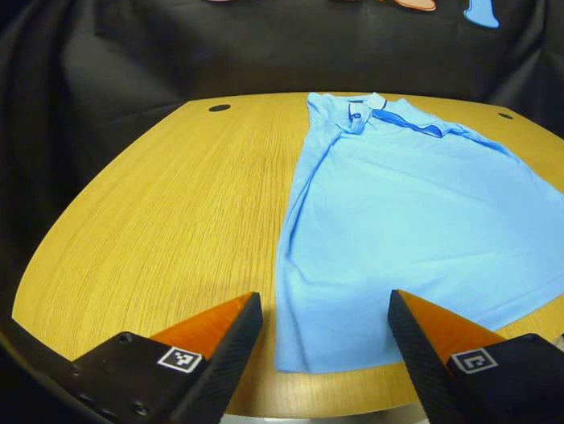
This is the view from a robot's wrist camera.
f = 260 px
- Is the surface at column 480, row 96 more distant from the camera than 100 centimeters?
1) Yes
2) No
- 2
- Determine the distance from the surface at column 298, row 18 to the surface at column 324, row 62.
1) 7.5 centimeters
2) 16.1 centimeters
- 2
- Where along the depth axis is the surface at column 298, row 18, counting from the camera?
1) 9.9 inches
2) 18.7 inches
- 2
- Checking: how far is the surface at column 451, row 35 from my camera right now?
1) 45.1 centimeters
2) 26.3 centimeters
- 1
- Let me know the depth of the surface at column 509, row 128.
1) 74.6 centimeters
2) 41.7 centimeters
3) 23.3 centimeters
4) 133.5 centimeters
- 2
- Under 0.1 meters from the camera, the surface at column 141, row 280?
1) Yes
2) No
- 2
